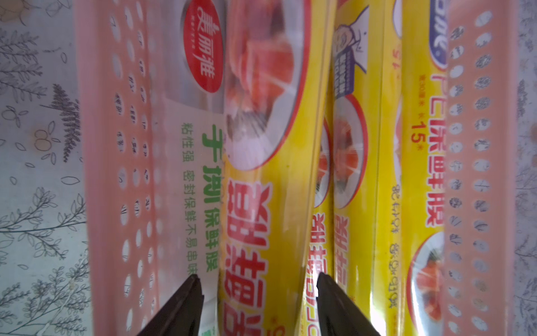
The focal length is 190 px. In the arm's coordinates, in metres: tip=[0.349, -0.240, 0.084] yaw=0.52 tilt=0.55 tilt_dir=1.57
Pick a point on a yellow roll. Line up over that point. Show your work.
Yellow roll: pixel (261, 189)
Spot straight below the gripper: (262, 279)
Gap right in the image ≈ -0.009 m
Gap up in the image ≈ 0.044 m
Image right, in the arm's axes = (cos(yaw), sin(yaw)) = (cos(0.52), sin(0.52)) = (0.868, 0.497)
Image up, in the arm's axes = (-sin(yaw), cos(yaw)) = (-0.497, 0.868)
Move = gap right × image right + gap up × image up = -0.009 × (0.868, 0.497) + 0.044 × (-0.497, 0.868) = (-0.030, 0.034) m
Goal = tip + move = (0.349, -0.240) + (-0.030, 0.034) = (0.319, -0.206) m
Length of the move = √((-0.030)² + 0.034²) = 0.045 m
Lined up before the move (within 0.02 m)? 0.045 ≥ 0.02, so no
